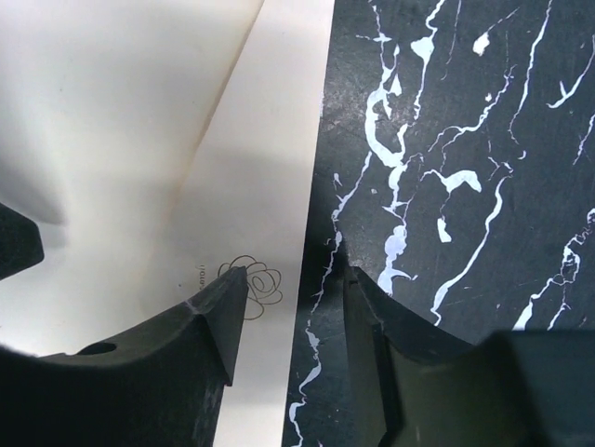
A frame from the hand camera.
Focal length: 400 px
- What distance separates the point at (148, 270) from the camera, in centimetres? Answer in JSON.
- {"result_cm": 15}
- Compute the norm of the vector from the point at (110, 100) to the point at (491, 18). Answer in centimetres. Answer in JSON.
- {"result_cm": 13}
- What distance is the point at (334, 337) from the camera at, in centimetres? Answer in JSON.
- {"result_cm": 17}
